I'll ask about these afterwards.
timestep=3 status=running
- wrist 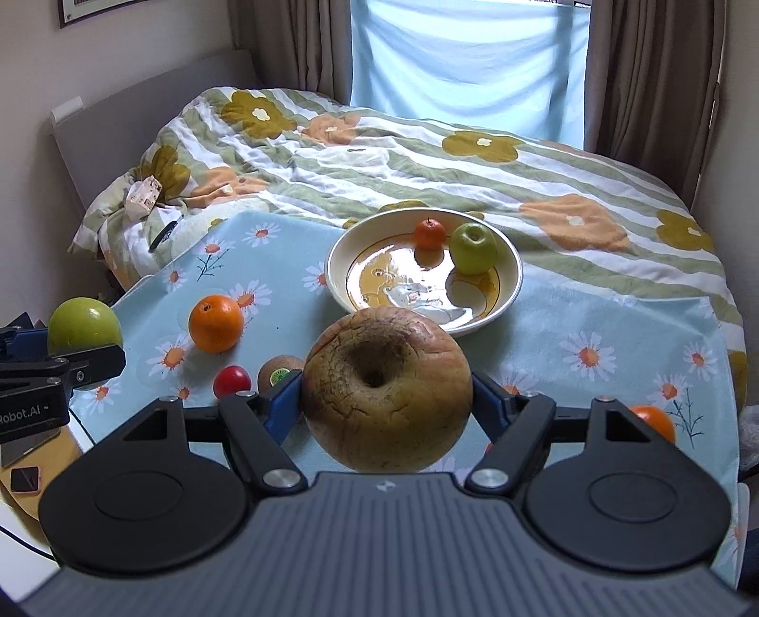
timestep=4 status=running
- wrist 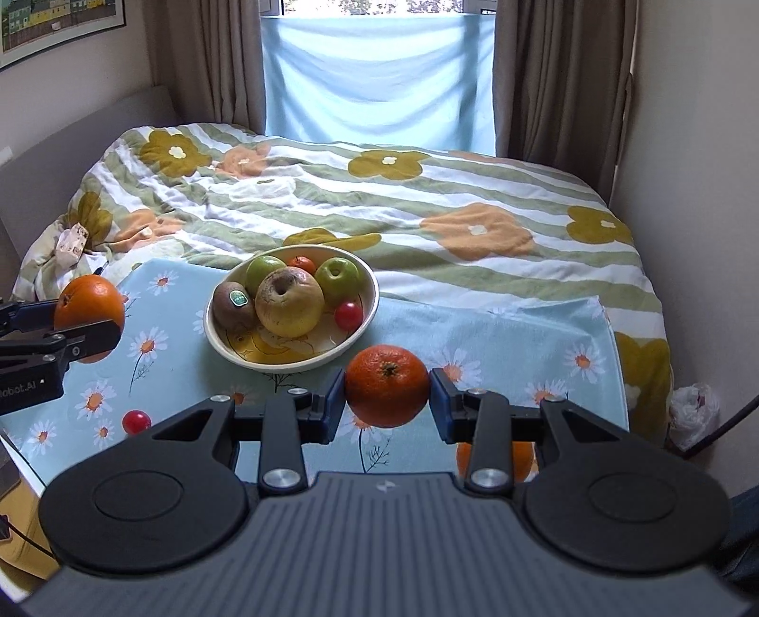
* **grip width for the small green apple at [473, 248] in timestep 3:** 0.048 meters.
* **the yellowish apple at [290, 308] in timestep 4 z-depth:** 0.327 meters.
